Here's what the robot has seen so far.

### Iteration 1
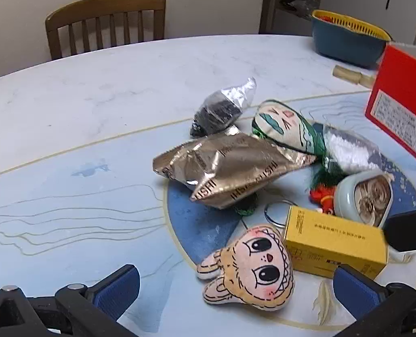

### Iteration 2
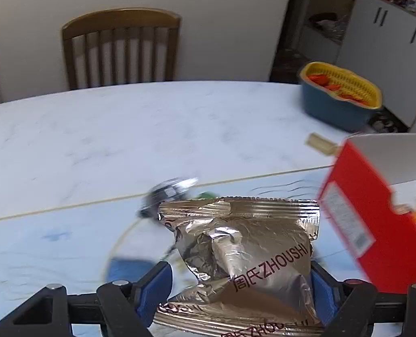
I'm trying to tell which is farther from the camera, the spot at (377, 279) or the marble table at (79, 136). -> the marble table at (79, 136)
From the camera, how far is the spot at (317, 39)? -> about 269.7 cm
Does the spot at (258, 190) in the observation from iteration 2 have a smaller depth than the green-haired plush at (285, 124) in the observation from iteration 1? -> no
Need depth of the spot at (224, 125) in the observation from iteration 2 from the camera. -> about 51.6 cm
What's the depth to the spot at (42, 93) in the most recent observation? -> about 113.2 cm
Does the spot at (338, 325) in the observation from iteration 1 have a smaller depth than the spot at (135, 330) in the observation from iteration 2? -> no
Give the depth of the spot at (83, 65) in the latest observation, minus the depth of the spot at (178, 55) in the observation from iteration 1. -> 58.1 cm
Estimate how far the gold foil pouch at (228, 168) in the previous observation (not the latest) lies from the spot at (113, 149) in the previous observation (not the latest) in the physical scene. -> about 13.5 cm
